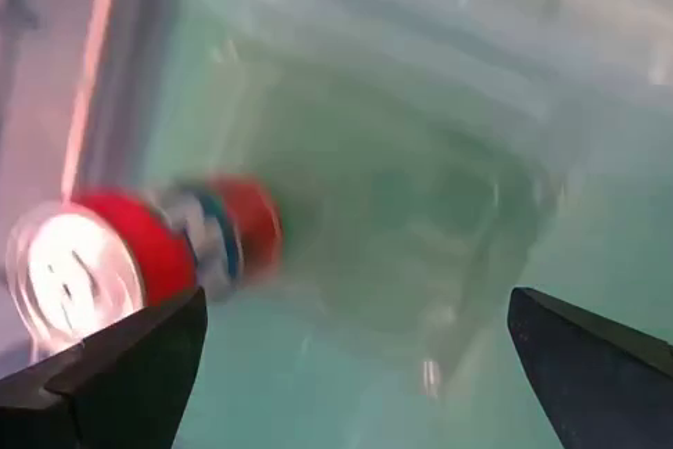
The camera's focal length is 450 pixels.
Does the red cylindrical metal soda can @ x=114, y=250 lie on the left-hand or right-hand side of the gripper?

left

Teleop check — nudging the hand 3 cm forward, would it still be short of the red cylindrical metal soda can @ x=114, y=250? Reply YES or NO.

YES

